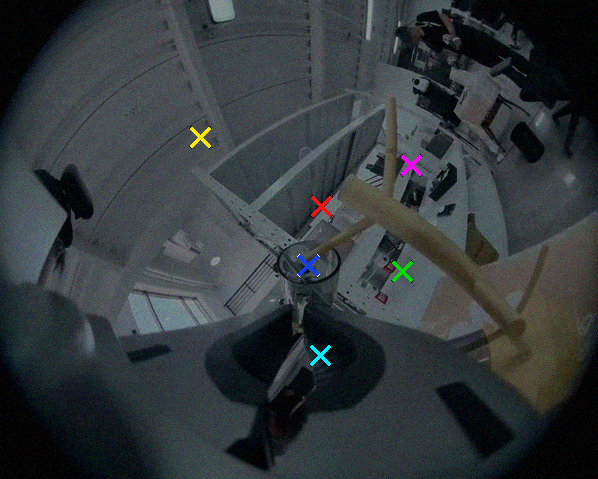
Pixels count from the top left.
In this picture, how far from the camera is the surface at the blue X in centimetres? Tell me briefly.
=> About 13.0 cm.
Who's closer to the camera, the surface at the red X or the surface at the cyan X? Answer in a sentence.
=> The surface at the cyan X sits closer.
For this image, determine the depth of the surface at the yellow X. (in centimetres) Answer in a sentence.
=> The surface at the yellow X sits about 119.8 cm away.
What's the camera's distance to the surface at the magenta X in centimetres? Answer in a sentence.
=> I'd estimate 57.6 cm.
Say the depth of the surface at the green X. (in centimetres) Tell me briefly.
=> Approximately 79.5 cm.
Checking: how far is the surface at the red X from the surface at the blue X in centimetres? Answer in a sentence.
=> It's about 111.8 cm.
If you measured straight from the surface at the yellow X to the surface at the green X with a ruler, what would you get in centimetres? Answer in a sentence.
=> I get 227.9 cm.
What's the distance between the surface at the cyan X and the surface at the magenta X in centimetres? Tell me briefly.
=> approx 89.5 cm
